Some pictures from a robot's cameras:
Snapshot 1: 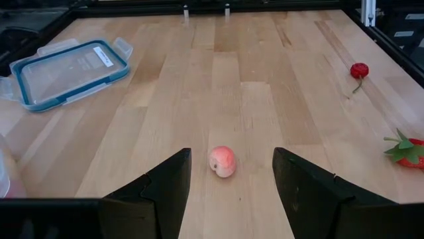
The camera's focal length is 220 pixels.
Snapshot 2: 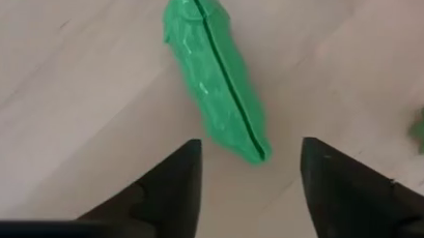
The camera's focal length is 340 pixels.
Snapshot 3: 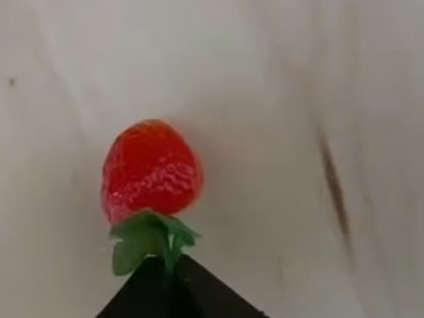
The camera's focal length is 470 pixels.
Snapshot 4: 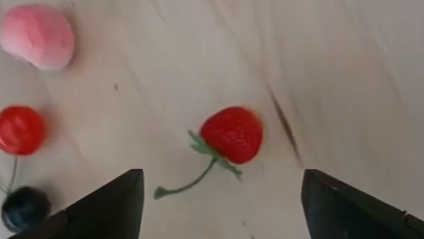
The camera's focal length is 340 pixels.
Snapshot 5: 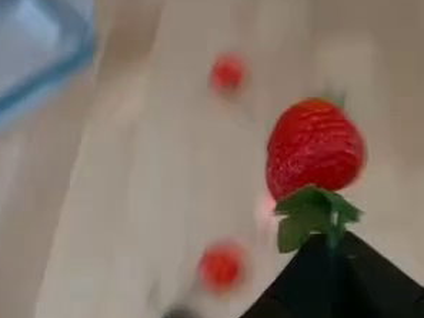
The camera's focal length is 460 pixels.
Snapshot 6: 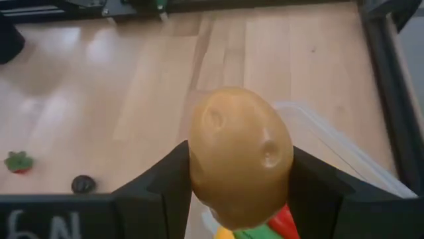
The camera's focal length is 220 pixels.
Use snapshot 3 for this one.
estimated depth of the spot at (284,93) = 4.4 inches
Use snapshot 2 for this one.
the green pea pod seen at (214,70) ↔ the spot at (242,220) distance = 3.5 inches
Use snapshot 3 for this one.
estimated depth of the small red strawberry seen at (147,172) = 4.0 inches
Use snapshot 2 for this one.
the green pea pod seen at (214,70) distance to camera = 6.0 inches
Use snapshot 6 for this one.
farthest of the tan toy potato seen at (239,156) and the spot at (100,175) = the spot at (100,175)
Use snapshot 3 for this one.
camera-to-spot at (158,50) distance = 4.4 inches
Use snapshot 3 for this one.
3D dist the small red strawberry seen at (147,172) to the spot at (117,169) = 0.3 inches
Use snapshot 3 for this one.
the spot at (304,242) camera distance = 4.5 inches
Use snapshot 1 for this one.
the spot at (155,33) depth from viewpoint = 19.5 inches
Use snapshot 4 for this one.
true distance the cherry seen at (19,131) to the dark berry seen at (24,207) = 1.6 inches
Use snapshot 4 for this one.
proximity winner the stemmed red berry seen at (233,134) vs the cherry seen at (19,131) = the stemmed red berry
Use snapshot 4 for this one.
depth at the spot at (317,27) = 5.4 inches
